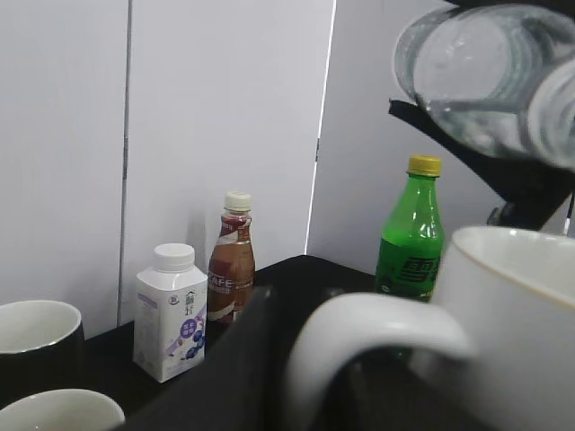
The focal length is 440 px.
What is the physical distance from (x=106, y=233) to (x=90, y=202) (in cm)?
4.1

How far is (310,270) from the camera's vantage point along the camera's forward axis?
2.500 feet

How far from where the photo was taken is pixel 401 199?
0.464 m

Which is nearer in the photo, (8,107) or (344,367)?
(344,367)

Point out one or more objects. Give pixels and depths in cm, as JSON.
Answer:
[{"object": "handle", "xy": [377, 337], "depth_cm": 8.0}]

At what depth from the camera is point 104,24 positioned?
435 mm

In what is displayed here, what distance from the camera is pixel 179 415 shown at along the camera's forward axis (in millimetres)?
63

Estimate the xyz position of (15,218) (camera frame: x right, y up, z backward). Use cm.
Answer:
(-24.4, -1.6, -40.1)

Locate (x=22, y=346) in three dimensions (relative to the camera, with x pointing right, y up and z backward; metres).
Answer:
(-0.213, -0.117, -0.359)

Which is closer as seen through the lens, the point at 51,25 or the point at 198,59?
the point at 51,25

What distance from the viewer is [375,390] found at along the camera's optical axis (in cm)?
7.1

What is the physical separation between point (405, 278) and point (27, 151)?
37.3cm

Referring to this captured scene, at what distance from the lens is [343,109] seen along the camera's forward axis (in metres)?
0.797

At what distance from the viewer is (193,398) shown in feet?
0.224

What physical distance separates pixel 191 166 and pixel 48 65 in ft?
0.671

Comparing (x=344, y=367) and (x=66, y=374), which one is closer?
(x=344, y=367)

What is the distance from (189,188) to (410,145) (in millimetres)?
373

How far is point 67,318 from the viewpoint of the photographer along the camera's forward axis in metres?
0.368
